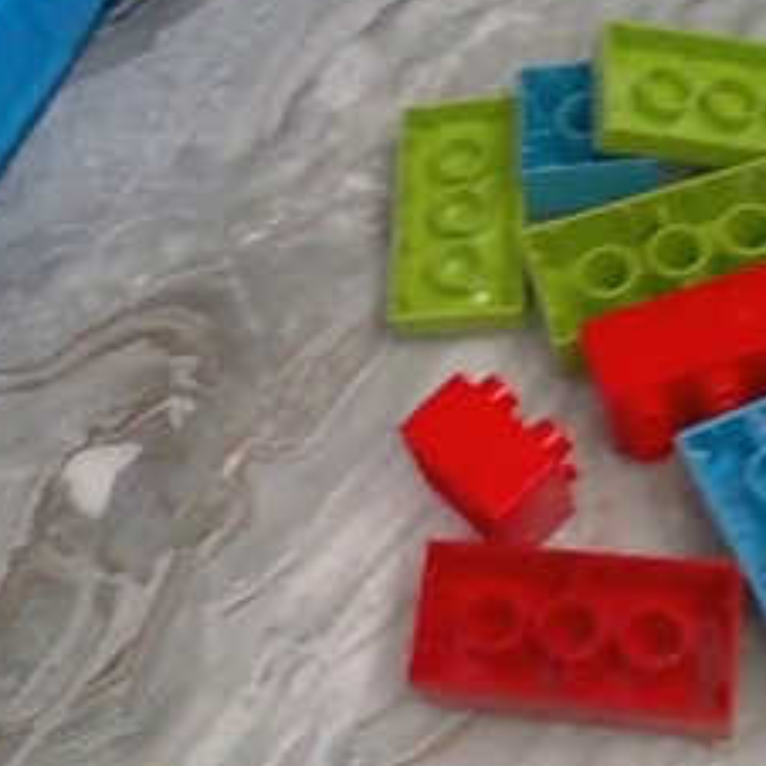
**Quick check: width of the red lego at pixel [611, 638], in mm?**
34 millimeters

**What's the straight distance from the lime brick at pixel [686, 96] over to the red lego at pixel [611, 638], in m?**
0.128 meters

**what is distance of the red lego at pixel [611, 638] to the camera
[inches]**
10.5 inches

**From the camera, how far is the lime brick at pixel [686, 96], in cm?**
30.8 centimeters

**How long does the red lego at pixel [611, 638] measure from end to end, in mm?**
63 millimeters

